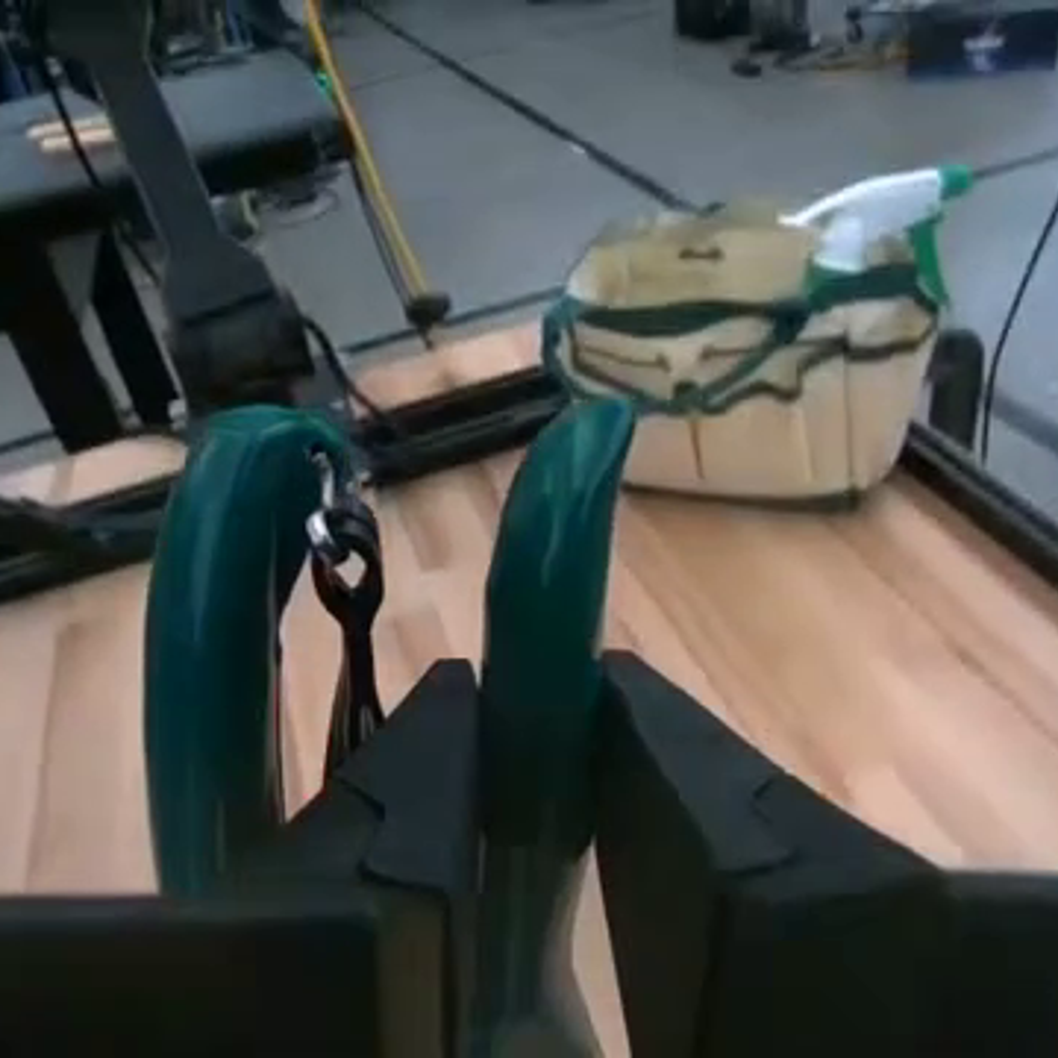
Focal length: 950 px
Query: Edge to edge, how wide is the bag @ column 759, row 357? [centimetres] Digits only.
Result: 20.1
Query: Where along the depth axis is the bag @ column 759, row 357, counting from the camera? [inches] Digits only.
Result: 19.2
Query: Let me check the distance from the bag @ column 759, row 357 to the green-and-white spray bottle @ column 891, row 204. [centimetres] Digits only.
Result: 11.0
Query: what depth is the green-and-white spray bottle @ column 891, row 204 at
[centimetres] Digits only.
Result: 49.5
